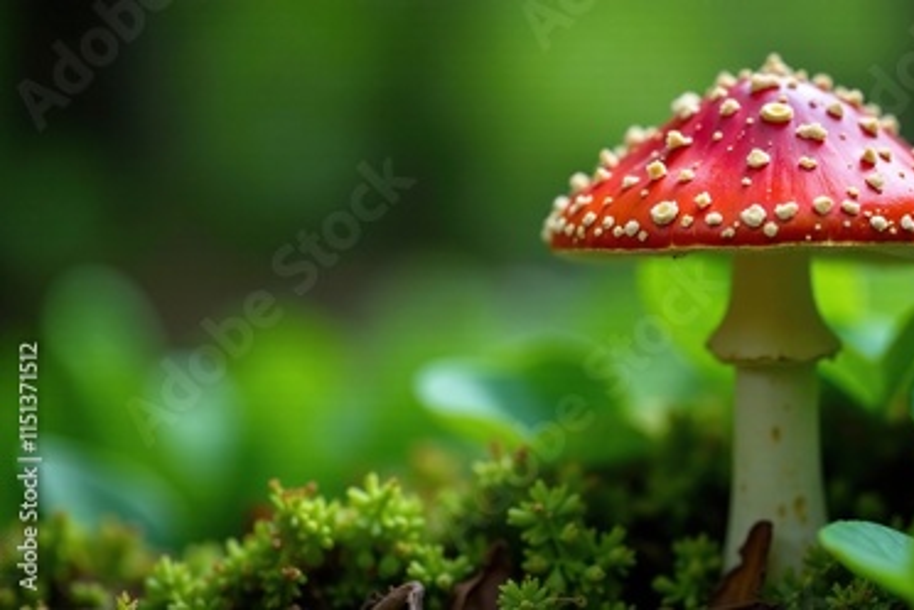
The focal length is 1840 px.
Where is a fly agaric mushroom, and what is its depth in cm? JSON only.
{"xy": [770, 227], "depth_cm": 41.8}
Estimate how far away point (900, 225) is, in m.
0.425
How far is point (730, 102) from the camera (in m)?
0.458
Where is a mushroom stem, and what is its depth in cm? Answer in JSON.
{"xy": [775, 402], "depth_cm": 48.6}
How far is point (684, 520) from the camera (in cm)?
51.8
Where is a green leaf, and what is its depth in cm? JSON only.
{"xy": [529, 404], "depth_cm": 59.9}
